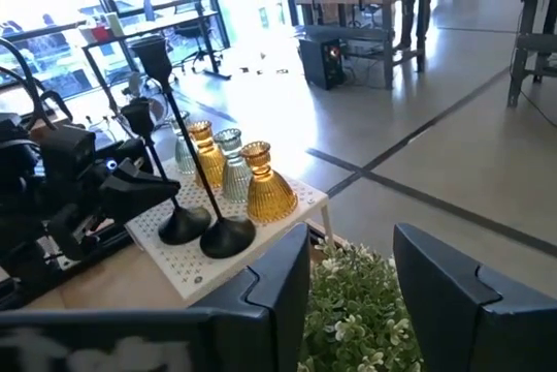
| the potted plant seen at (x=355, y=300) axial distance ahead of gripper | 103 millimetres. |
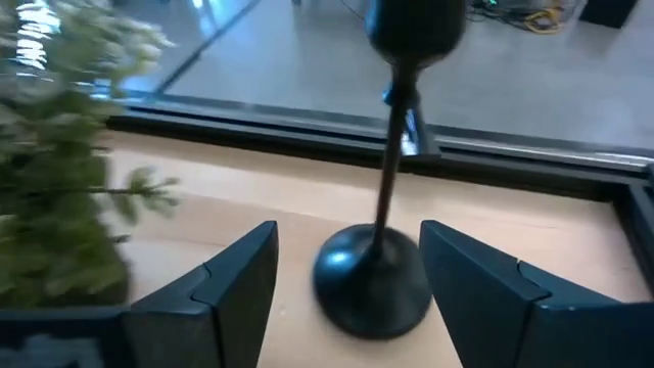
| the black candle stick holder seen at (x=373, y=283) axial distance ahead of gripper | 53 millimetres. |
